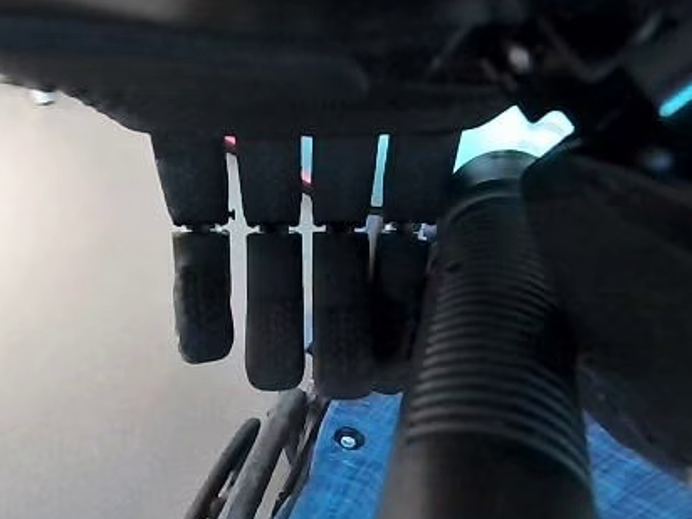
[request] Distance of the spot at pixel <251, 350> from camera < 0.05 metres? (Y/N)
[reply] N
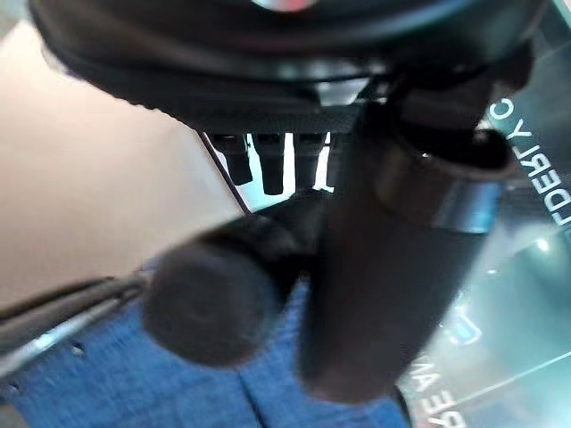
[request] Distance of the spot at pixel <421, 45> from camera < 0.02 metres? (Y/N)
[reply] N
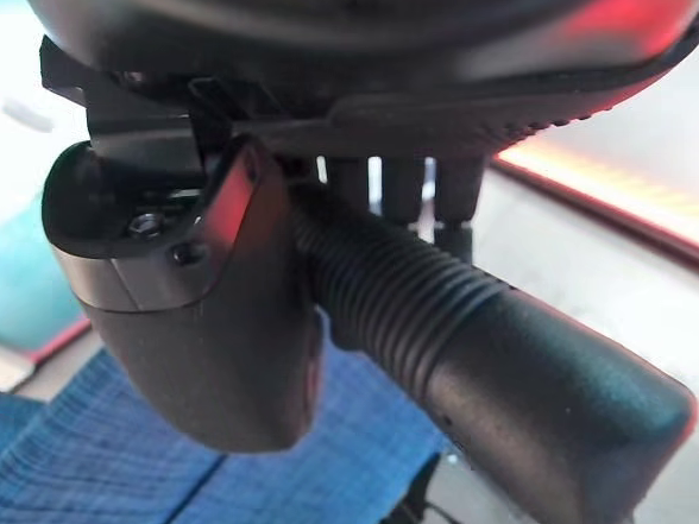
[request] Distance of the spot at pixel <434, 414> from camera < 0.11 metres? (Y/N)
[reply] Y
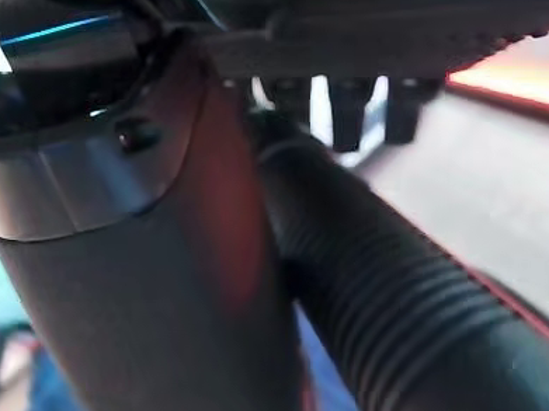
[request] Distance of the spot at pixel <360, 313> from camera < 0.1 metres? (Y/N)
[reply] Y
